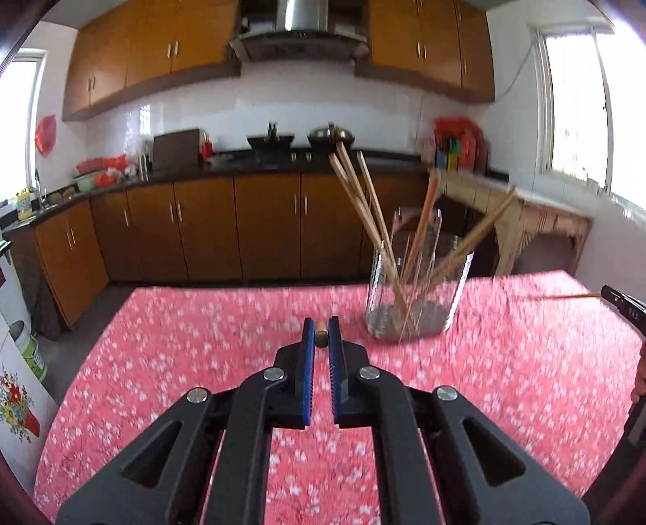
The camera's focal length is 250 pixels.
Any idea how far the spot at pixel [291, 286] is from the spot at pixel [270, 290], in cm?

roughly 111.7cm

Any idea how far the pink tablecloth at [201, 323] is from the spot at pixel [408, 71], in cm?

roughly 176.2cm

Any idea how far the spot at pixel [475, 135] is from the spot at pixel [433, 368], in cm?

roughly 194.7cm

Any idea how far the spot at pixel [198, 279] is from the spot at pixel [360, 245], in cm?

roughly 105.1cm

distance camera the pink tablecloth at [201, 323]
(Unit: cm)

I'd say 33.6cm.

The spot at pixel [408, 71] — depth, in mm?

Close to 1202mm.

